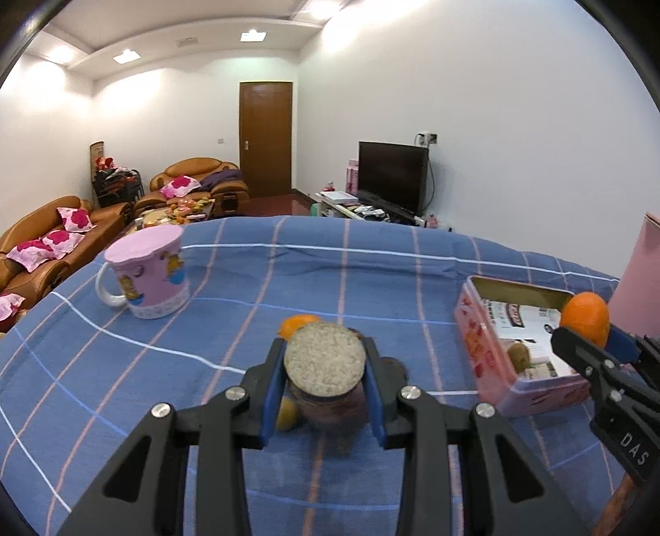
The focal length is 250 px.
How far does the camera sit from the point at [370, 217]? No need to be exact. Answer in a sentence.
That's 1.7 m.
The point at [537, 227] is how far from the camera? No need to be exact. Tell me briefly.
Maybe 0.8 m.
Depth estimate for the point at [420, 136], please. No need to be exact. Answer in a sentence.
It's roughly 1.4 m from the lens.
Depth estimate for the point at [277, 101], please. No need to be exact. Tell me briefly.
3.3 m.
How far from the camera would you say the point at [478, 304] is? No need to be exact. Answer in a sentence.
The point at [478, 304] sits about 0.2 m away.
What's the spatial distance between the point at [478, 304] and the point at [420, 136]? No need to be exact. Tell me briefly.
Around 1.6 m, point to point.
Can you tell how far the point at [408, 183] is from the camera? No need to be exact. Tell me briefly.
Depth: 1.5 m.
